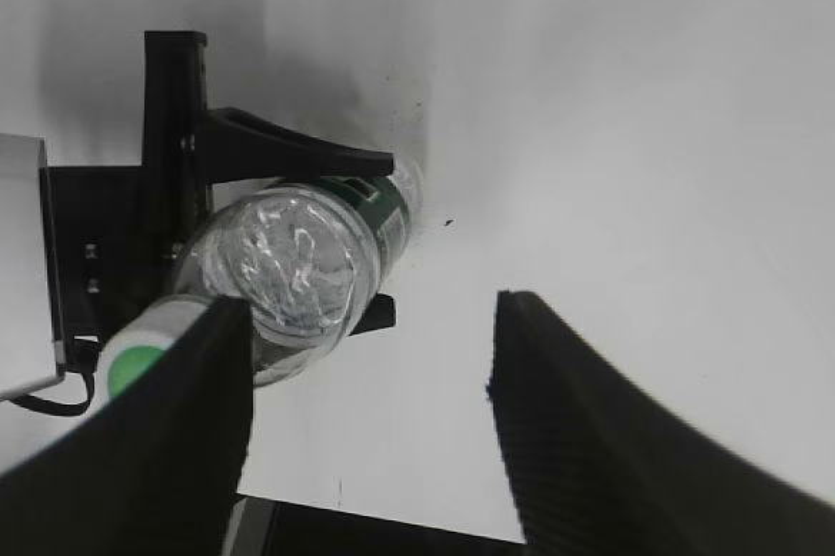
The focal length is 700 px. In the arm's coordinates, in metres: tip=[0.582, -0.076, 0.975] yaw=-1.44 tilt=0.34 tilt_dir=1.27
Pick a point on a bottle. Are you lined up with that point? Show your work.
Bottle: pixel (306, 249)
Going straight down, the gripper lands at: (505, 137)
Offset right in the image ≈ -0.051 m
Offset up in the image ≈ -0.022 m
Image right, in the arm's axes = (cos(yaw), sin(yaw)) = (cos(-1.44), sin(-1.44)) = (0.130, -0.991)
Image up, in the arm's axes = (-sin(yaw), cos(yaw)) = (0.991, 0.130)
Move = offset right · image right + offset up · image up = -0.051 · (0.130, -0.991) + (-0.022) · (0.991, 0.130) = (-0.028, 0.048) m
Target = tip + move = (0.582, -0.076) + (-0.028, 0.048) = (0.554, -0.028) m
Length of the move = √((-0.028)² + 0.048²) = 0.056 m
Lined up (within 0.02 m)? 0.056 ≥ 0.02, so no
